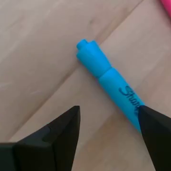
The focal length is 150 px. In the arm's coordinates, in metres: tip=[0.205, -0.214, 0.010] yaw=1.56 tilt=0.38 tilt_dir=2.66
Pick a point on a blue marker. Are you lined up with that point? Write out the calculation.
Blue marker: at (105, 78)
Where the gripper would land: (105, 110)
Offset right in the image ~ -0.003 m
Offset up in the image ~ 0.025 m
Image right, in the arm's axes = (cos(yaw), sin(yaw)) = (cos(1.56), sin(1.56)) = (0.011, 1.000)
Image up, in the arm's axes = (-sin(yaw), cos(yaw)) = (-1.000, 0.011)
Move = offset right * image right + offset up * image up = -0.003 * (0.011, 1.000) + 0.025 * (-1.000, 0.011) = (-0.025, -0.003) m
Target = tip + move = (0.205, -0.214) + (-0.025, -0.003) = (0.180, -0.217) m
Distance to move = sqrt((-0.025)**2 + (-0.003)**2) = 0.025 m
Lined up (within 0.02 m)? 0.025 >= 0.02, so no
